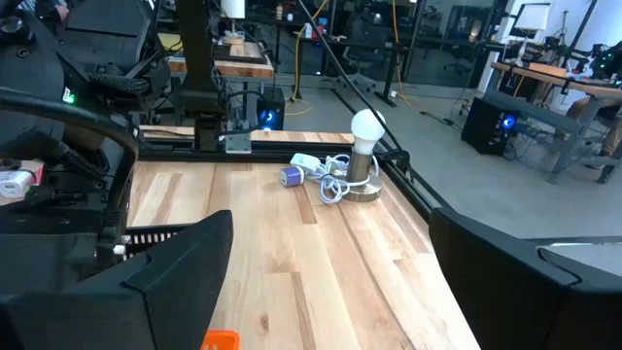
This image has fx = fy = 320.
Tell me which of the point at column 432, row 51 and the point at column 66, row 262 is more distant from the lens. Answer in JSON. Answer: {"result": "point at column 432, row 51"}
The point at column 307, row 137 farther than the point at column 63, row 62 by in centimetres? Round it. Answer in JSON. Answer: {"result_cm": 62}
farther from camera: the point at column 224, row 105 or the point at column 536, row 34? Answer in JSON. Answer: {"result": "point at column 536, row 34"}
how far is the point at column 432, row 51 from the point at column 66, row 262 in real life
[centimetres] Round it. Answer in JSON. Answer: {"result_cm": 501}
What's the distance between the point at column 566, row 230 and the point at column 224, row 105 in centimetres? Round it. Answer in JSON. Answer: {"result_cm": 258}
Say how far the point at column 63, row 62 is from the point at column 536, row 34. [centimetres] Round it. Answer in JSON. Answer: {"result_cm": 423}
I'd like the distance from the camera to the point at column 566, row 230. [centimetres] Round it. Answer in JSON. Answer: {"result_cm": 219}
